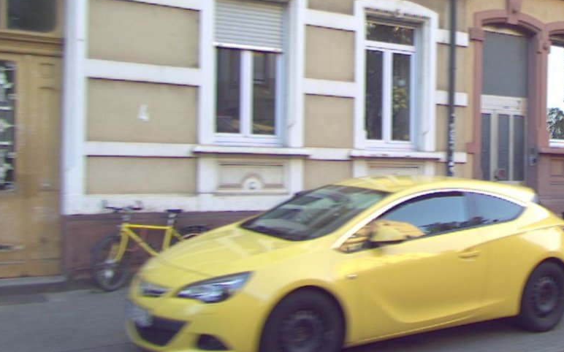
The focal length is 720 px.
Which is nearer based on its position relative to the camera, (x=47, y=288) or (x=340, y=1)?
(x=47, y=288)

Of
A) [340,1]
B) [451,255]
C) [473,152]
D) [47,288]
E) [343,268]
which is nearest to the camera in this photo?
[343,268]

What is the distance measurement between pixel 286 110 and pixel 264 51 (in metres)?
1.33

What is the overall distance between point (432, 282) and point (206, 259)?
1932 millimetres

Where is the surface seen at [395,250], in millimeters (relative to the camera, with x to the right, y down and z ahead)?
(942, 586, 5868)

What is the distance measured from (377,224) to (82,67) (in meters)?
5.00

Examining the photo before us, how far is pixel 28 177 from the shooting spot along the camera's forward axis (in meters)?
9.37

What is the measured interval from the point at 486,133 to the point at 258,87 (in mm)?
4029

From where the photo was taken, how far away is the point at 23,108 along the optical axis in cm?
932

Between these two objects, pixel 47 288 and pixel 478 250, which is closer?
pixel 478 250

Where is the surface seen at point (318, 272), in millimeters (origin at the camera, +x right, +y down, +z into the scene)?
(297, 699, 5512)

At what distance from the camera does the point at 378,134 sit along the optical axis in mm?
11329

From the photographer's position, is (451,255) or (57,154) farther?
(57,154)

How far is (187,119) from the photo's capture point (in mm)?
9869

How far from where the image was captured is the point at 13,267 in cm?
935

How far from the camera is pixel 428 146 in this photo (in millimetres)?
11335

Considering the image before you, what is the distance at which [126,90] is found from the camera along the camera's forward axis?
9.53 m

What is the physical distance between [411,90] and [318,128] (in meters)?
1.93

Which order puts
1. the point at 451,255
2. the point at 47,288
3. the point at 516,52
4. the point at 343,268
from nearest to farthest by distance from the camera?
the point at 343,268 → the point at 451,255 → the point at 47,288 → the point at 516,52

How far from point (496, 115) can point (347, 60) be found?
11.0 feet

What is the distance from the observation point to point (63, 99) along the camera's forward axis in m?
9.28

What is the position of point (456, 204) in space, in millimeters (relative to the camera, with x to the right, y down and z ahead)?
(1565, 250, 6273)

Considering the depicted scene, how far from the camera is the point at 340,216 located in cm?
578
